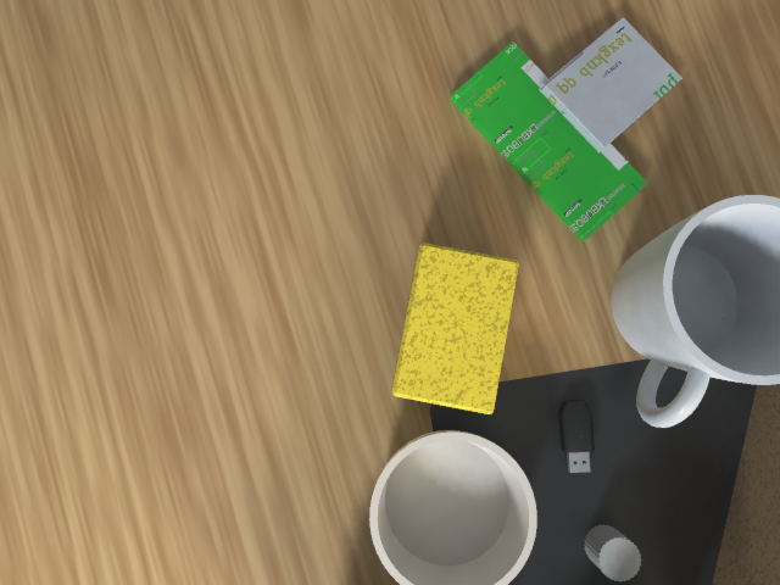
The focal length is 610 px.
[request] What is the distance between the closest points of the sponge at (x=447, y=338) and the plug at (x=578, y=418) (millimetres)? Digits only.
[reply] 45
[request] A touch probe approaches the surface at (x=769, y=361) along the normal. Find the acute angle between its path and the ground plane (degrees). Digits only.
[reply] 4
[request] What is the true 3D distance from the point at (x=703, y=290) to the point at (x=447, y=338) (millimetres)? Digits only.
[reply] 162
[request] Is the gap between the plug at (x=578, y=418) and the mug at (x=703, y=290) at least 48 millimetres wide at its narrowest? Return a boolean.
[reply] false
